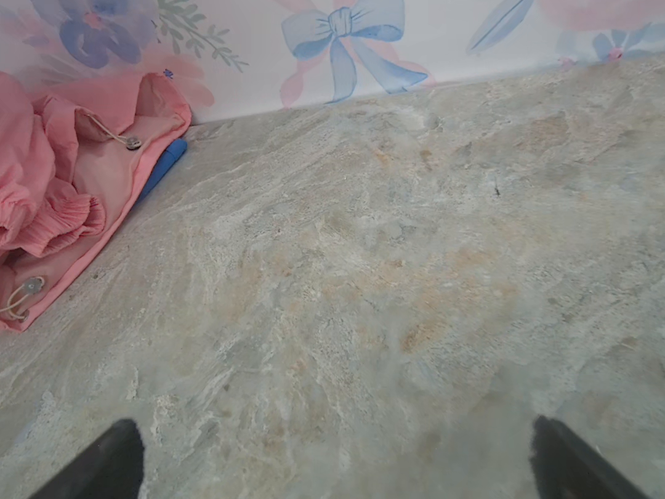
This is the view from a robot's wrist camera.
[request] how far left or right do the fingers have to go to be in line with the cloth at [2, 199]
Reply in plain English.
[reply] I need to move sideways to line up with the cloth at [2, 199], and the move is 11in to the left.
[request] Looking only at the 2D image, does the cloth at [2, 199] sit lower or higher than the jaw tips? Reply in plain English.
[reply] The cloth at [2, 199] is higher in the 2D image.
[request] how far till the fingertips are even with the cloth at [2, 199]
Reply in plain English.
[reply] Moving straight along its axis, the tool tip reaches the level of the cloth at [2, 199] after 10in.
